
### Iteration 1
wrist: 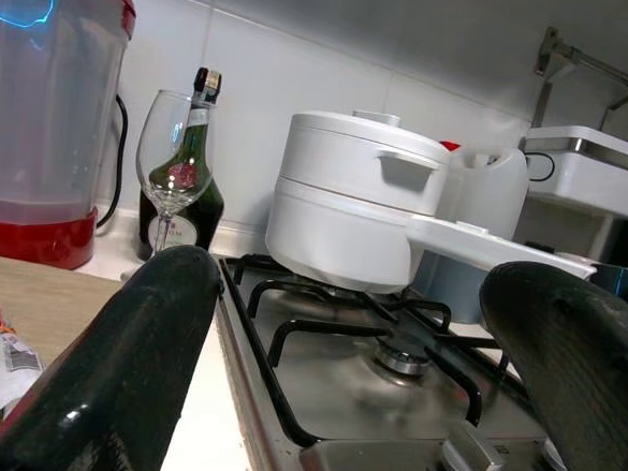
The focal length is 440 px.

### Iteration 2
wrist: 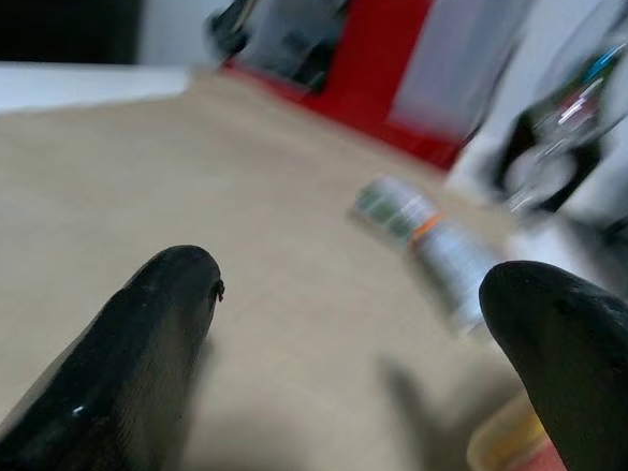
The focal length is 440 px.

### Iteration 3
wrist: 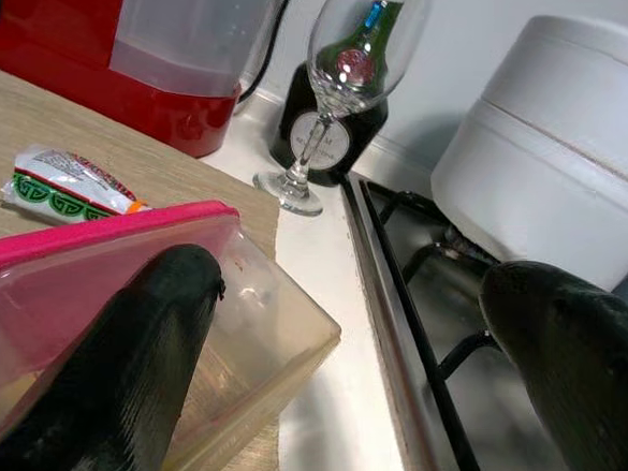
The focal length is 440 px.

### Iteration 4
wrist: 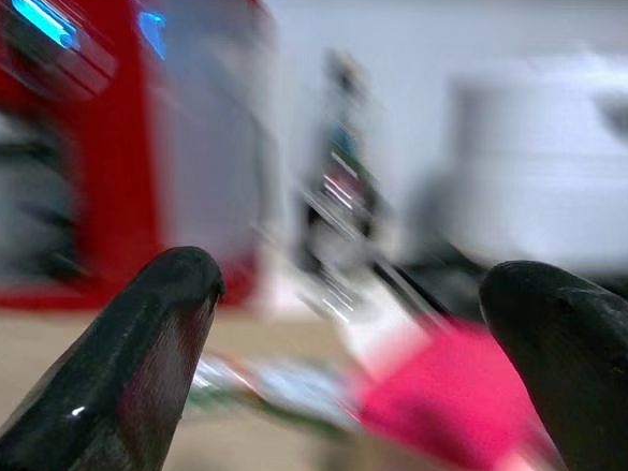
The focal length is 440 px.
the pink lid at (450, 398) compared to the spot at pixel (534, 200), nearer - the pink lid at (450, 398)
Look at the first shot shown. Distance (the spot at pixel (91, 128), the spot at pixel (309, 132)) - 21.4 cm
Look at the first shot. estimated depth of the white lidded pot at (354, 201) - 43.4 cm
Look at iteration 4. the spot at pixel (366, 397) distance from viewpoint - 15.8 cm
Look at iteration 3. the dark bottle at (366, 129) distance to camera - 41.2 cm
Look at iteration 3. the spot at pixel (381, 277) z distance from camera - 30.4 cm
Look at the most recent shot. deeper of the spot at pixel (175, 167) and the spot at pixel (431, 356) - the spot at pixel (175, 167)
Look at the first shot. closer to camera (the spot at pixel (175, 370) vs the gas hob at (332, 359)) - the spot at pixel (175, 370)
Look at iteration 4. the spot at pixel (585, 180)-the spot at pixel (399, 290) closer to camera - the spot at pixel (585, 180)
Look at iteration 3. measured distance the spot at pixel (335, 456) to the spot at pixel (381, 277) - 15.0 cm
